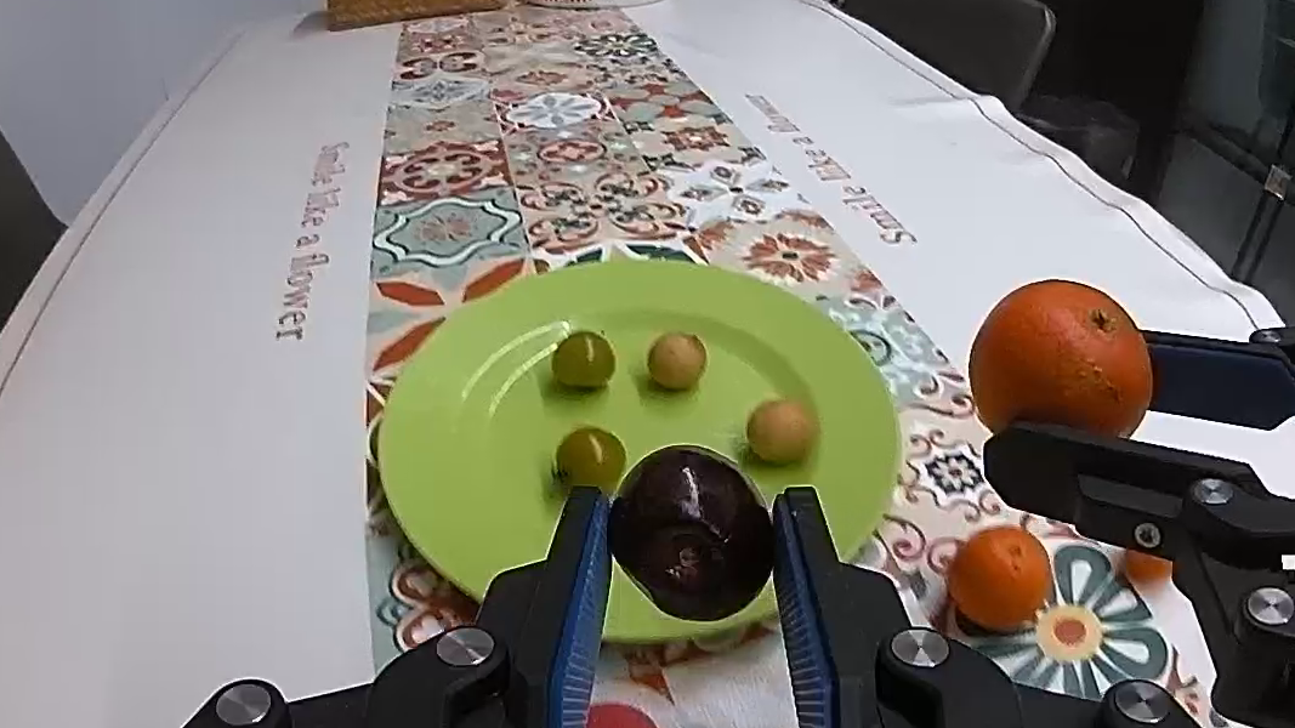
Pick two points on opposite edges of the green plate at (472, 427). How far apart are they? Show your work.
True span ≈ 22.1 cm
Opposite edges: (377, 447), (887, 391)
Span in the image = √((887 − 377)² + (447 − 391)²) = 513 px
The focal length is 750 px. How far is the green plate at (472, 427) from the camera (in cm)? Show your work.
Distance = focal length × true span ÷ span in the image = 750 × 22.1 ÷ 513 = 32.3 cm
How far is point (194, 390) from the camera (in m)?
0.33
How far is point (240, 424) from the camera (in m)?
0.32
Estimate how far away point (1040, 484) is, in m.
0.12
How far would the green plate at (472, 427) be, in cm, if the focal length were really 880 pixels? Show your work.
Distance = focal length × true span ÷ span in the image = 880 × 22.1 ÷ 513 = 37.9 cm
